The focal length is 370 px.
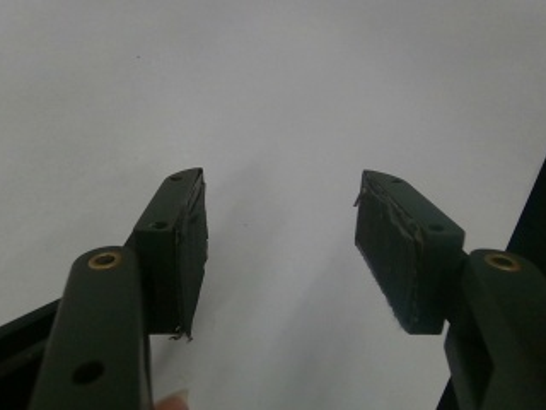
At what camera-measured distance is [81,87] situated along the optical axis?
0.472 ft

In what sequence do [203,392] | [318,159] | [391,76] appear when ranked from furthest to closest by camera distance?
[391,76], [318,159], [203,392]

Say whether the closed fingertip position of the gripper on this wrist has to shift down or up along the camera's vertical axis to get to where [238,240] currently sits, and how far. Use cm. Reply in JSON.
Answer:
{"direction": "down", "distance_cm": 1.8}

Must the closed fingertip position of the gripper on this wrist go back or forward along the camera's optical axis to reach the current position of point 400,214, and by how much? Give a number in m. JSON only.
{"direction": "back", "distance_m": 0.020}

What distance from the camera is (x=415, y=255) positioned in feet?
0.260

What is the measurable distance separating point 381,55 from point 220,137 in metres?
0.104

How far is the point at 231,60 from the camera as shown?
169 mm

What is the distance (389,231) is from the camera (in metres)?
0.092

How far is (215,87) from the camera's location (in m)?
0.162

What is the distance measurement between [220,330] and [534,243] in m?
0.160

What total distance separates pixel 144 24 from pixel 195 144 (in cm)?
6.3

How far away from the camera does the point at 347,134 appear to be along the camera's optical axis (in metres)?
0.174

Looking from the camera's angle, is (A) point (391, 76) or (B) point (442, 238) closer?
(B) point (442, 238)

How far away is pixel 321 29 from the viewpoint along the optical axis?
0.629 ft

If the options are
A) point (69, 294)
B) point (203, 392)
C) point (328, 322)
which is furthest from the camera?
point (328, 322)

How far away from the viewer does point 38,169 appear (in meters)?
0.129

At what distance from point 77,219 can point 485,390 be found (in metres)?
0.126

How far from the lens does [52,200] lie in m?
0.127

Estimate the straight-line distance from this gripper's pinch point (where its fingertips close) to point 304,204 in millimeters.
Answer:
49

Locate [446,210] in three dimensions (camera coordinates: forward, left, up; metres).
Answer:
(0.175, -0.081, -0.003)

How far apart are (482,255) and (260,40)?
14.4 centimetres

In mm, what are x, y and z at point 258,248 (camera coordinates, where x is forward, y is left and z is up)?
(143, 6, -17)

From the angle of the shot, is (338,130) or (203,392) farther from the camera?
(338,130)

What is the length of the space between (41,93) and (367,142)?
0.139 meters

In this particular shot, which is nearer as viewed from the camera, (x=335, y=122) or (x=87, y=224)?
(x=87, y=224)

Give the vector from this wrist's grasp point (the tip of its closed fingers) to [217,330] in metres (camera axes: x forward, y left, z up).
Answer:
(0.021, 0.020, -0.048)

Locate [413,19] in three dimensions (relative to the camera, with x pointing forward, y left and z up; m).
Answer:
(0.215, -0.081, 0.107)
